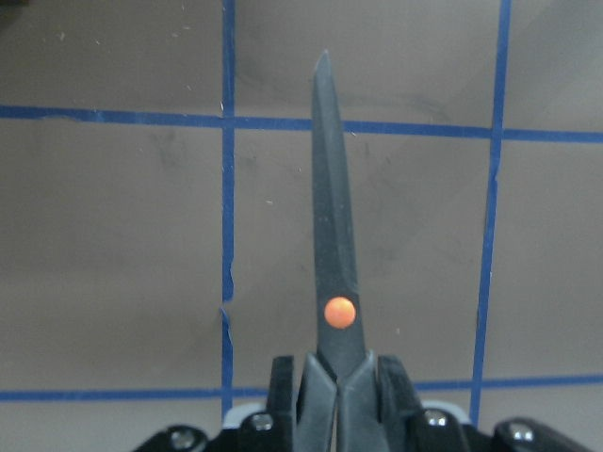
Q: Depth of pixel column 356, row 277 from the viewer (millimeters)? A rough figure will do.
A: 150
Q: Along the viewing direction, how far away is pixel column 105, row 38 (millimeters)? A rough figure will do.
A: 348
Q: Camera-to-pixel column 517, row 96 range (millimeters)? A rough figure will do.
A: 392
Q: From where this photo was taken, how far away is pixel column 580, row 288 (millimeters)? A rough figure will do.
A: 422
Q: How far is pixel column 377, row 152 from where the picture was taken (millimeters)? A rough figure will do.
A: 384
